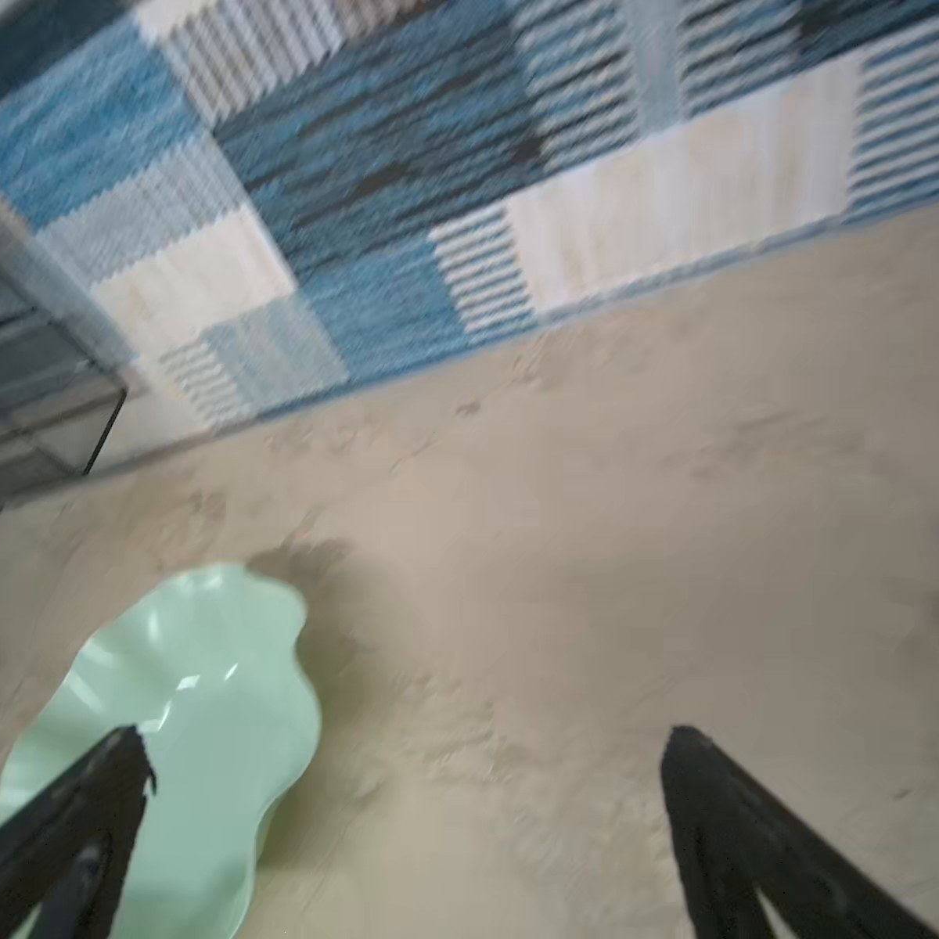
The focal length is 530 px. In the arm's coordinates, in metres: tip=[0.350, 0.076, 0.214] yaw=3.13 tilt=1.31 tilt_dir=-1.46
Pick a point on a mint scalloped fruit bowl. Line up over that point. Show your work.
Mint scalloped fruit bowl: at (191, 670)
Going straight down, the gripper lands at: (601, 933)
Gap right in the picture ≈ -0.253 m
Gap up in the picture ≈ 0.155 m
Picture right, in the arm's axes = (cos(yaw), sin(yaw)) = (cos(3.13), sin(3.13)) = (-1.000, 0.012)
Picture up, in the arm's axes = (-sin(yaw), cos(yaw)) = (-0.012, -1.000)
Move = gap right × picture right + gap up × picture up = -0.253 × (-1.000, 0.012) + 0.155 × (-0.012, -1.000) = (0.251, -0.158) m
Target = tip + move = (0.350, 0.076) + (0.251, -0.158) = (0.601, -0.082) m
Distance to move = √(0.251² + (-0.158)²) = 0.297 m
Lined up already (within 0.02 m)? 0.297 ≥ 0.02, so no
